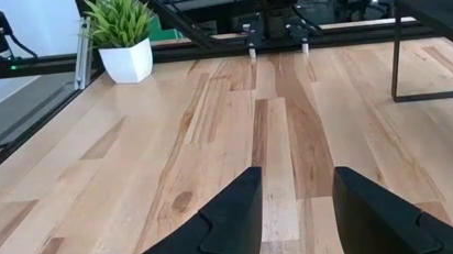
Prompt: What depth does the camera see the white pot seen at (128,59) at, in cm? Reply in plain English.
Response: From where the picture was taken, the white pot seen at (128,59) is about 61.6 cm away.

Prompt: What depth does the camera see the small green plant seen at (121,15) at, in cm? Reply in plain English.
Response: From where the picture was taken, the small green plant seen at (121,15) is about 58.2 cm away.

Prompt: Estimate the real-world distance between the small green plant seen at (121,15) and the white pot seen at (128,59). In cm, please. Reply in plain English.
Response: A straight line from the small green plant seen at (121,15) to the white pot seen at (128,59) would be 7.4 cm long.

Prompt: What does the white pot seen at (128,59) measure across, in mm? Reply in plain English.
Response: A grasp on the white pot seen at (128,59) requires a jaw opening of about 80 mm.

